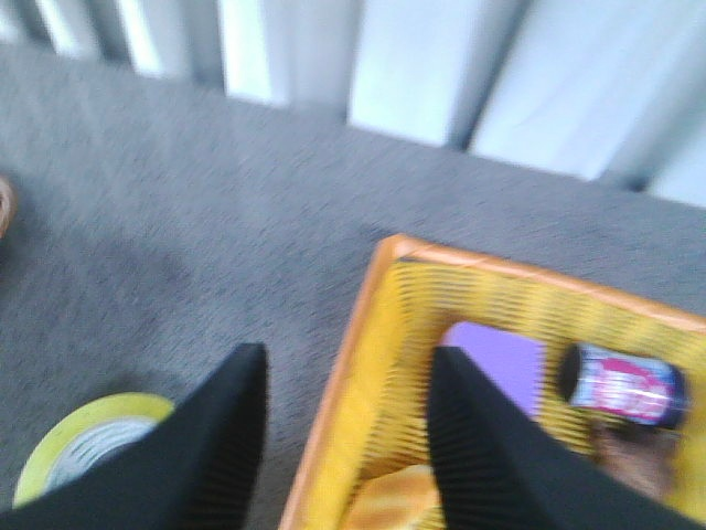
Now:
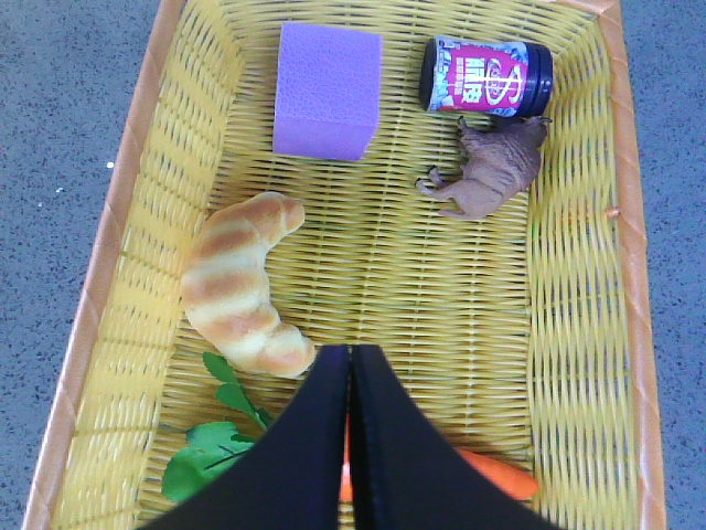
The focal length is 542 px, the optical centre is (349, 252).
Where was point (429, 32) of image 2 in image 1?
[571, 333]
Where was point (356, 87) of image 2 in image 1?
[517, 389]
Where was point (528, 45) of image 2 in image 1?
[666, 367]
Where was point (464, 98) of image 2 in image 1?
[607, 405]
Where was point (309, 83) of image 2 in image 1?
hidden
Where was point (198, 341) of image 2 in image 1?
out of view
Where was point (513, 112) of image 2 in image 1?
[652, 422]
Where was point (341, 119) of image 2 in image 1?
hidden
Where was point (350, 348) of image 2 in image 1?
on the gripper
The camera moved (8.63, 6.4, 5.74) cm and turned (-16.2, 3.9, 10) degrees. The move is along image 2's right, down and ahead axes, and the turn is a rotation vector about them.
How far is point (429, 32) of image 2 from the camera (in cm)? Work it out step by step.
Match in image 1: (571, 333)
Lens distortion: small
With the camera's turn undone = (571, 333) rotated by (16.2, -3.9, -10) degrees = (528, 143)
Disparity in y = 143 - 32 = 111 px
Pixels from centre = 143 - 252 = -109 px
Depth = (focal length * move down - pixels from centre * move ahead) / disparity = (542 * 6.4 - (-109) * 5.74) / 111 = (3468.8 - (-625.66)) / 111 = 4094.46 / 111 = 36.9 cm
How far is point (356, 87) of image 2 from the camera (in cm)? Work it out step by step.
Match in image 1: (517, 389)
Lens distortion: small
With the camera's turn undone = (517, 389) rotated by (16.2, -3.9, -10) degrees = (481, 206)
Disparity in x = 481 - 356 = 125 px
Pixels from centre = 481 - 349 = 132 px
Depth = (focal length * move right - pixels from centre * move ahead) / disparity = (542 * 8.63 - 132 * 5.74) / 125 = (4677.46 - 757.68) / 125 = 3919.78 / 125 = 31.4 cm
